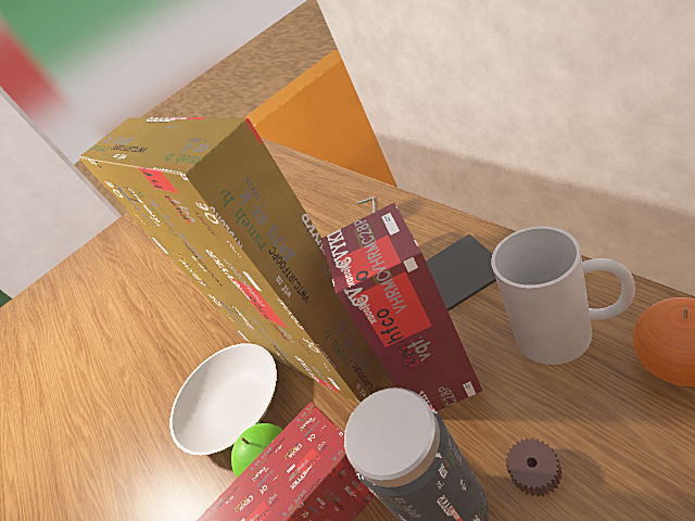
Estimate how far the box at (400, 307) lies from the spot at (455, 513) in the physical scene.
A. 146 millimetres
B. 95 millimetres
A.
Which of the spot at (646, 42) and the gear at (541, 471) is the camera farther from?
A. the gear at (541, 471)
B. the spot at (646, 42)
B.
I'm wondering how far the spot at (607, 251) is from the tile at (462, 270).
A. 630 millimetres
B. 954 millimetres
A.
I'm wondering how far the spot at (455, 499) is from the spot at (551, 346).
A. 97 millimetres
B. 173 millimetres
B.
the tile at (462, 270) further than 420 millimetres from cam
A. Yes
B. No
A.
